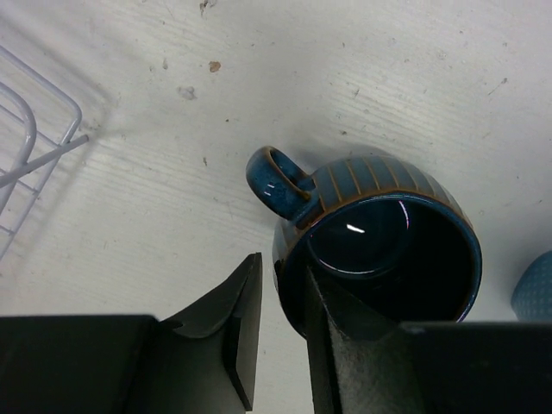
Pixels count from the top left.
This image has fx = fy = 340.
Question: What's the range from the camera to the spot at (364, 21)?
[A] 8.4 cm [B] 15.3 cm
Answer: [B] 15.3 cm

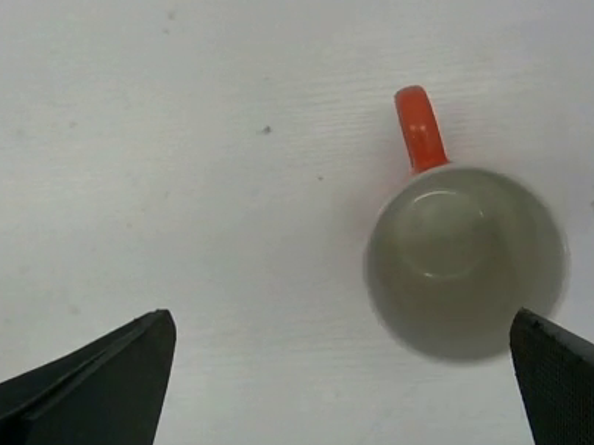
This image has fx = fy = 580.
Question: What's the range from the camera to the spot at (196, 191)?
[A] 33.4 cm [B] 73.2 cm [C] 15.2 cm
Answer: [A] 33.4 cm

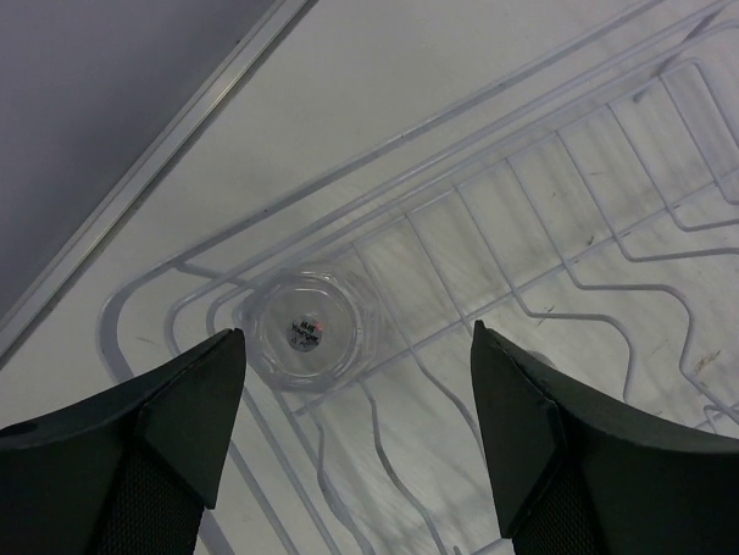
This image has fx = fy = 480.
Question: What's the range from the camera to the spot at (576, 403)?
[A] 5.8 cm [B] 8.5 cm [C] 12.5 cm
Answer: [B] 8.5 cm

